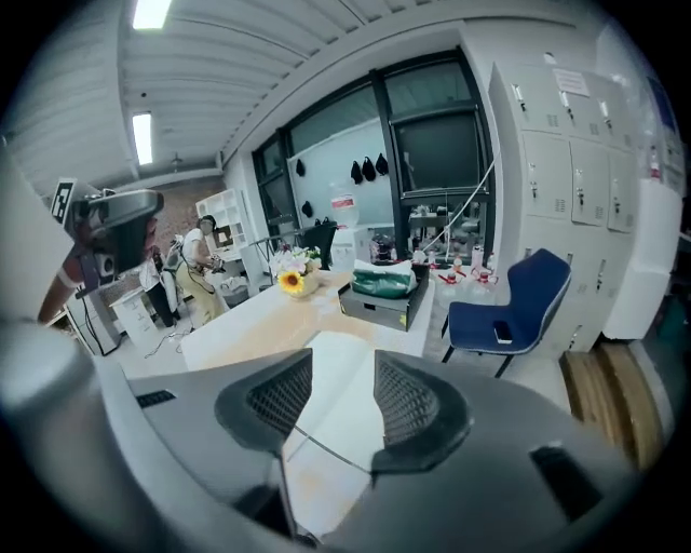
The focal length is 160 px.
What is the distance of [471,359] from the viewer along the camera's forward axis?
2.980 ft

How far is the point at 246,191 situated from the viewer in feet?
9.010

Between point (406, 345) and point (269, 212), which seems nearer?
point (406, 345)

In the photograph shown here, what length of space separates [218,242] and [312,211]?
90.07 inches

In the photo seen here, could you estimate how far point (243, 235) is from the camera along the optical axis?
302.0 cm

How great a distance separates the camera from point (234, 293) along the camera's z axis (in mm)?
2003

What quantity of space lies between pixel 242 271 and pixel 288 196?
7.083ft

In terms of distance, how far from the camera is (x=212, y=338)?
45.1cm

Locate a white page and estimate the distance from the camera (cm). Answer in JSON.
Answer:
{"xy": [343, 403], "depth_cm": 23.3}

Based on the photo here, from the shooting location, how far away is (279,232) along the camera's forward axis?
3.206 m

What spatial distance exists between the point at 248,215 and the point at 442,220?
3.350m

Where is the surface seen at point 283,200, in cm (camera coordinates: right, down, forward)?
(-106.7, -129.0, 270.5)

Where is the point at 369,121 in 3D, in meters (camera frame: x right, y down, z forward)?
(0.303, -1.691, 1.435)

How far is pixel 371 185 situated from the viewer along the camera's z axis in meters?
1.756

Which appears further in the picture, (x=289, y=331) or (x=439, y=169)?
(x=439, y=169)

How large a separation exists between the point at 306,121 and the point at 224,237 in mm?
2683

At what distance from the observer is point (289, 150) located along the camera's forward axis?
7.462 feet

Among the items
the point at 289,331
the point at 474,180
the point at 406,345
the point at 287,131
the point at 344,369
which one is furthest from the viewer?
the point at 287,131
